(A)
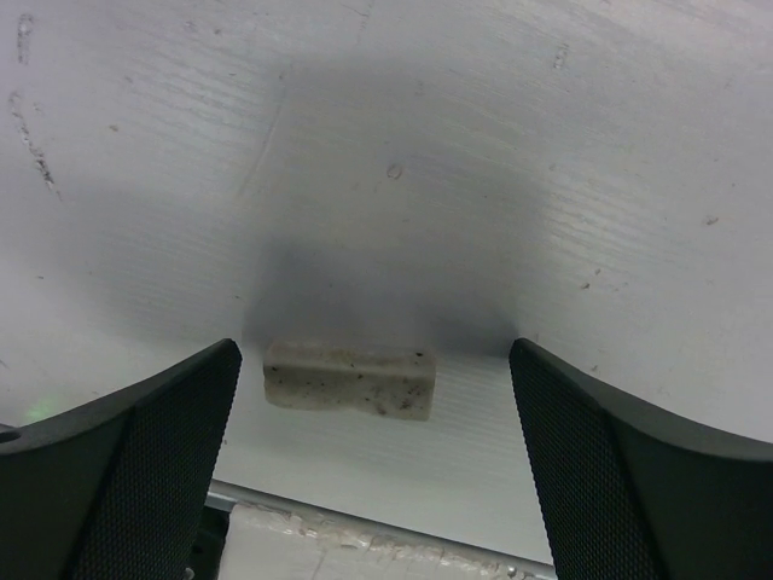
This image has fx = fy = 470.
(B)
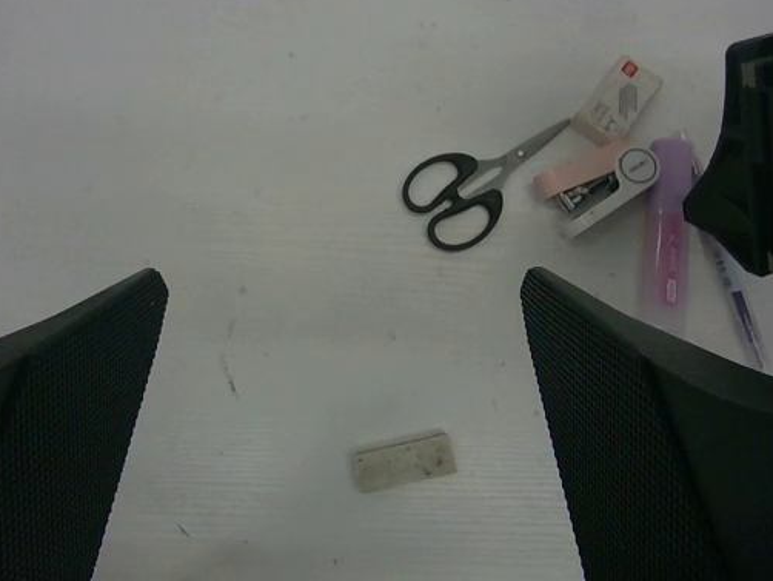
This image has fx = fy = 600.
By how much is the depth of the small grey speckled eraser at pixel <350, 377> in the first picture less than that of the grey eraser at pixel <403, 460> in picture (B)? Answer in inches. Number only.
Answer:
6.9
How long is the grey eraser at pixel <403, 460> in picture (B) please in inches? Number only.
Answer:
2.2
